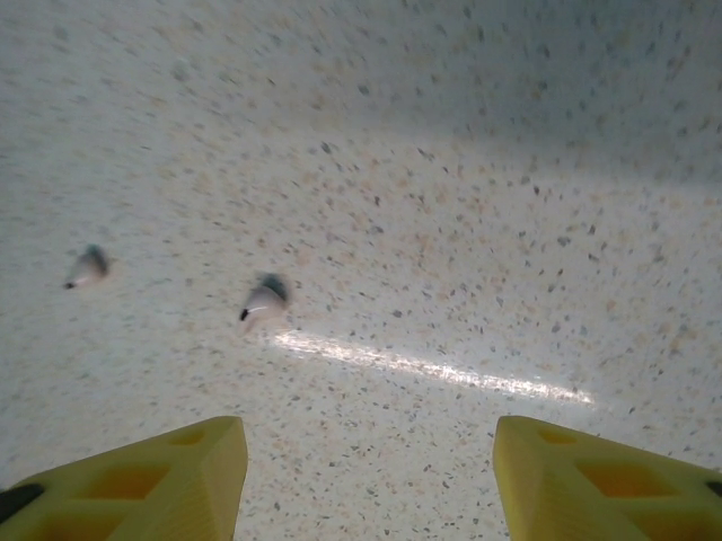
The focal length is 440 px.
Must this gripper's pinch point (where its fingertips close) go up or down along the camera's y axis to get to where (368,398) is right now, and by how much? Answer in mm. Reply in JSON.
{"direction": "down", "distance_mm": 22}

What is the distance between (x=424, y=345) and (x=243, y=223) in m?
0.096

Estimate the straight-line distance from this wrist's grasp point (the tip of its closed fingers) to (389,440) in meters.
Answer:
0.122

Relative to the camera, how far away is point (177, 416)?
0.243 m

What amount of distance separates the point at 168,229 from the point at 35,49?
0.338ft

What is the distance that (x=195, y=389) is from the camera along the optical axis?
0.233 metres

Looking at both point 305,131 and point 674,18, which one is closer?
point 674,18

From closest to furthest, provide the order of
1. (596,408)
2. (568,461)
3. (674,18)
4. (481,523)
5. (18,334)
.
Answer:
(568,461) → (674,18) → (596,408) → (481,523) → (18,334)

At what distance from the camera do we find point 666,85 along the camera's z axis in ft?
0.457

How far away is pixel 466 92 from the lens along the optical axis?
0.514ft

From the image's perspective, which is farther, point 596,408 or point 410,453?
point 410,453

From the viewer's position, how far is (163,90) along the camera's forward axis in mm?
191

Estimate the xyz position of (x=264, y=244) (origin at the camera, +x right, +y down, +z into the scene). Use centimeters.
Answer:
(-4.4, -1.4, 19.7)

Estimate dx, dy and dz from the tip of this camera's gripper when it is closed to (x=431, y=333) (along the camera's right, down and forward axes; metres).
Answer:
(0.028, -0.010, 0.093)

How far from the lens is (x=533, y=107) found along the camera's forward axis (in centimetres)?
15.2

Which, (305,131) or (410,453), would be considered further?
(410,453)

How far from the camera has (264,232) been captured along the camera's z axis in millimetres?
196

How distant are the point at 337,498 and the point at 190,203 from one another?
0.164 m

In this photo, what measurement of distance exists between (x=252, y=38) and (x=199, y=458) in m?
0.161

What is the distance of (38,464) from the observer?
0.294 meters

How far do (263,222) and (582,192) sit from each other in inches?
5.02

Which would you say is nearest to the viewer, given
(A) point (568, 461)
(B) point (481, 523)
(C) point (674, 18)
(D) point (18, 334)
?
(A) point (568, 461)

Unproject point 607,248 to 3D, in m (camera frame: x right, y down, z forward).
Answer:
(0.088, -0.010, 0.157)

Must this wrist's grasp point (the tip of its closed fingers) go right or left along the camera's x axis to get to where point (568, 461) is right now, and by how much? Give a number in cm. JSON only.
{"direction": "right", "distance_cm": 3.1}

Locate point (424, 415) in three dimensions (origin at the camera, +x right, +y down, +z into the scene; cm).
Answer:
(2.8, 6.3, 19.7)

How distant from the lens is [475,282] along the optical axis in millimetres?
174

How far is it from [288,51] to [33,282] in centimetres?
19.7
